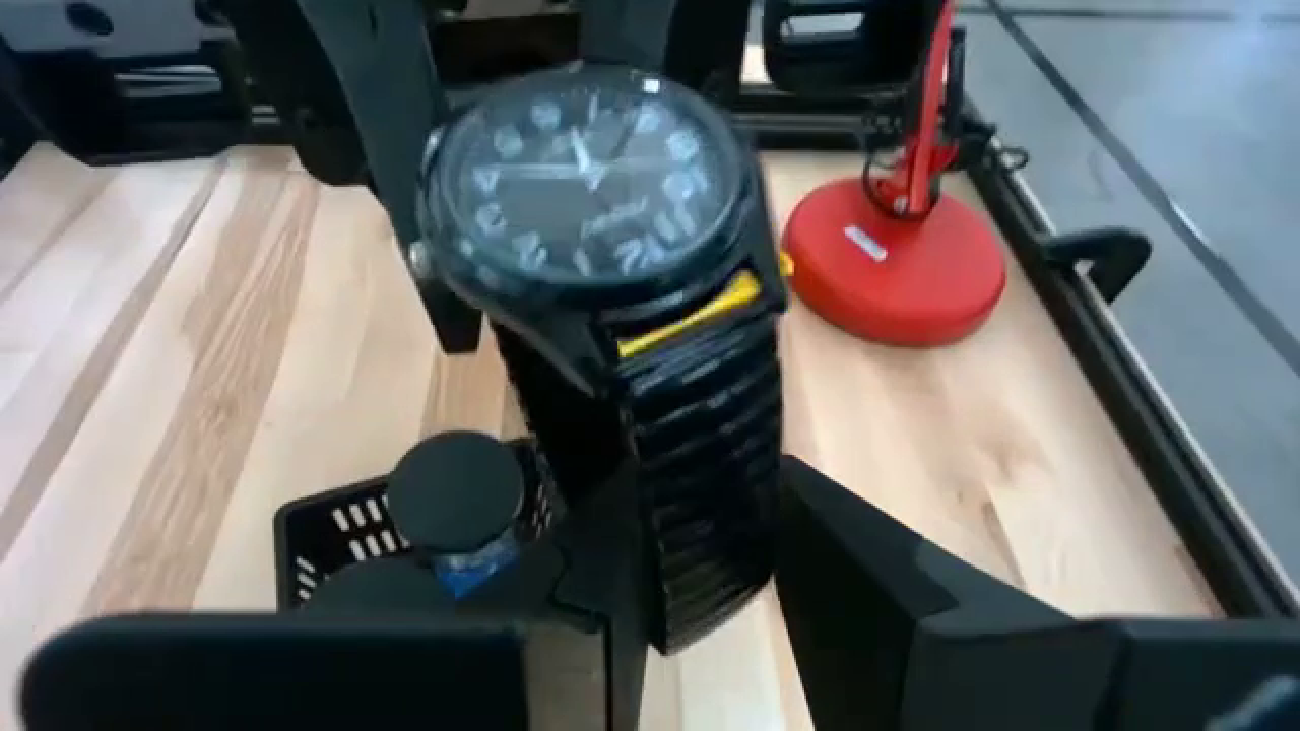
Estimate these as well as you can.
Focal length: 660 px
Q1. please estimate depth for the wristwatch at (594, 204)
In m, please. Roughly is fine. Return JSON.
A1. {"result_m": 0.07}

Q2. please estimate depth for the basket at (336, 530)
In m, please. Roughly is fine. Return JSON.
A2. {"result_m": 0.28}

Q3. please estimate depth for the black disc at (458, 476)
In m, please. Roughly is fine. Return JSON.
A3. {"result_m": 0.23}

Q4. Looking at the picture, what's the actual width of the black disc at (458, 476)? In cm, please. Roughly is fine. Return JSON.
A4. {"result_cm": 5}

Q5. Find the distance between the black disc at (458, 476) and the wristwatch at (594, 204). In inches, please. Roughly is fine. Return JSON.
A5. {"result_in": 7}

